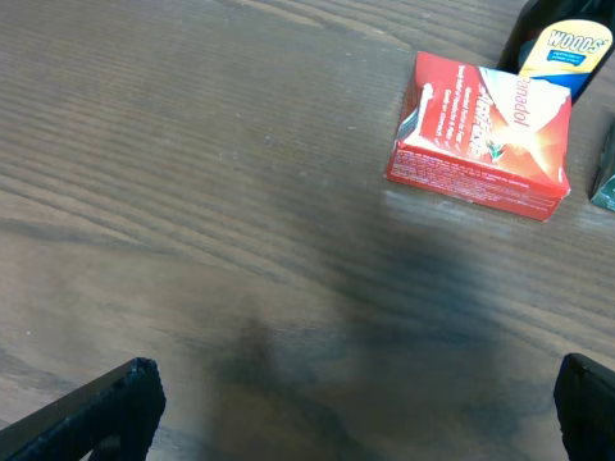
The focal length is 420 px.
Is the red box seen at (x=481, y=142) narrow enough to fit between fingers that open to 170 millimeters?
A. No
B. Yes
Answer: B.
In this photo, which way must the red box seen at (x=481, y=142) travel vertically to reach the dark bottle: up or down?
A. up
B. down
Answer: A.
